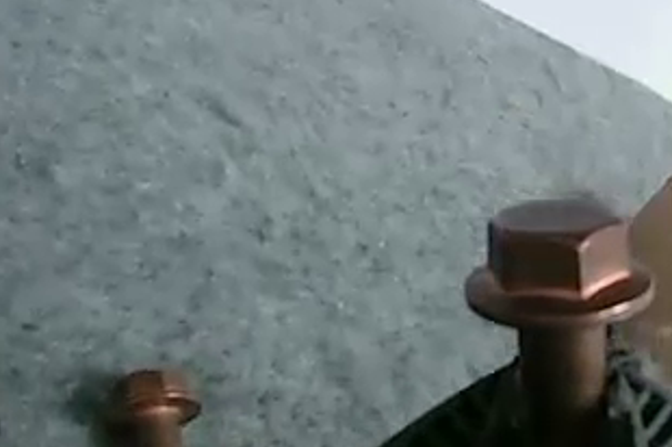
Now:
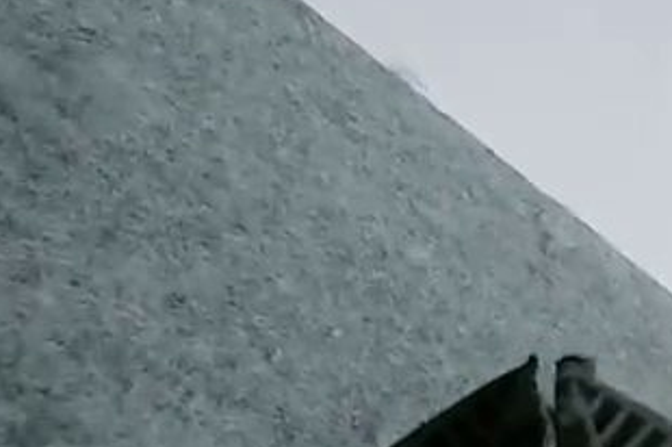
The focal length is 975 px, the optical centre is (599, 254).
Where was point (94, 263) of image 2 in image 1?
out of view
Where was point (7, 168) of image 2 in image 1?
out of view
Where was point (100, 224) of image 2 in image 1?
out of view
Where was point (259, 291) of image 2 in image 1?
out of view
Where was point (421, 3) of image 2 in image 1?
out of view
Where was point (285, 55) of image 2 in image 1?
out of view
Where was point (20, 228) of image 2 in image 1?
out of view
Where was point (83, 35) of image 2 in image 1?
out of view
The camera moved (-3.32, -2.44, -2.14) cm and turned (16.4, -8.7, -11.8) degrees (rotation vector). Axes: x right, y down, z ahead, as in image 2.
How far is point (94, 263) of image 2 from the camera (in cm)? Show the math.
Match in image 1: out of view, so can't triangulate
Depth: about 24.8 cm
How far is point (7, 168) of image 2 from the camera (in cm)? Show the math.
Match in image 1: out of view, so can't triangulate
Depth: about 24.7 cm
